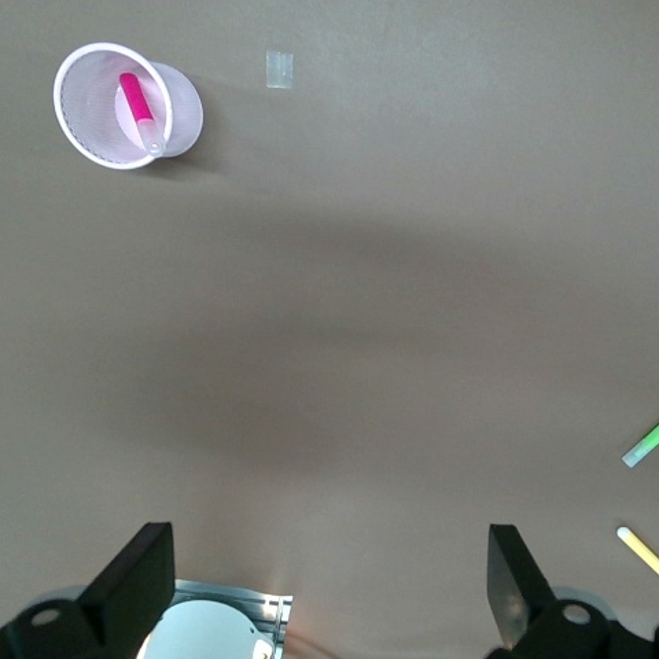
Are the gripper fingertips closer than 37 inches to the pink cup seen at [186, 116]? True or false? True.
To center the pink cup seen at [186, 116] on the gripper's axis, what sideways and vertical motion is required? Left 5.8 inches, up 8.9 inches.
